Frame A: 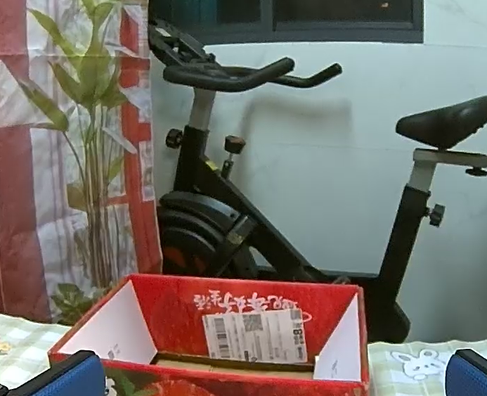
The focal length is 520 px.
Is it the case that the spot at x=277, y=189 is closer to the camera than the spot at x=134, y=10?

No.

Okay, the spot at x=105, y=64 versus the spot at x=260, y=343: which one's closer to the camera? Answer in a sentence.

Between the spot at x=105, y=64 and the spot at x=260, y=343, the lens is nearest to the spot at x=260, y=343.

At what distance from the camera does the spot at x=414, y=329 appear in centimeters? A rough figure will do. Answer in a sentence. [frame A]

In camera coordinates, the spot at x=414, y=329 has a depth of 149 centimetres.

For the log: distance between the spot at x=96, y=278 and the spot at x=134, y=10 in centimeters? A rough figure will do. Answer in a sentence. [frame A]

Measured in 3D, the distance from the spot at x=96, y=278 to the spot at x=134, y=10 is 62 centimetres.

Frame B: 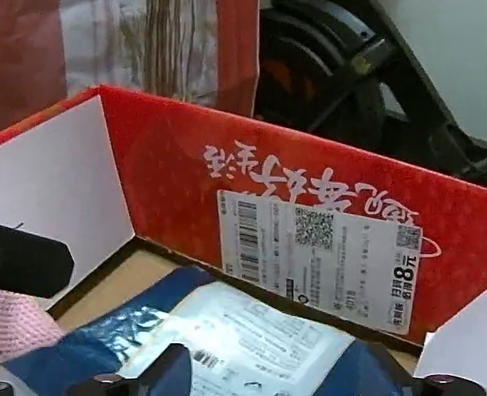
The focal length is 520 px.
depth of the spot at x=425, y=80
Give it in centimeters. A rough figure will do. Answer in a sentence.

Seen from the camera, the spot at x=425, y=80 lies at a depth of 88 centimetres.

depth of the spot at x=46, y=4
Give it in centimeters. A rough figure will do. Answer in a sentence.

The distance from the camera to the spot at x=46, y=4 comes out to 63 centimetres.

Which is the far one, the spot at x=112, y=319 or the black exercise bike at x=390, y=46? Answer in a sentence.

When the spot at x=112, y=319 and the black exercise bike at x=390, y=46 are compared by camera distance, the farther is the black exercise bike at x=390, y=46.

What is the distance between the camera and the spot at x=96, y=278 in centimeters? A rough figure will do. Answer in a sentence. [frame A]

The image puts the spot at x=96, y=278 at a depth of 113 centimetres.

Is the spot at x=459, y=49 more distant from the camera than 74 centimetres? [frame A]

Yes.

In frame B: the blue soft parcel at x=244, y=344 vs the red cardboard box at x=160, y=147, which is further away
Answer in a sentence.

Between the blue soft parcel at x=244, y=344 and the red cardboard box at x=160, y=147, the greater distance from the camera belongs to the red cardboard box.

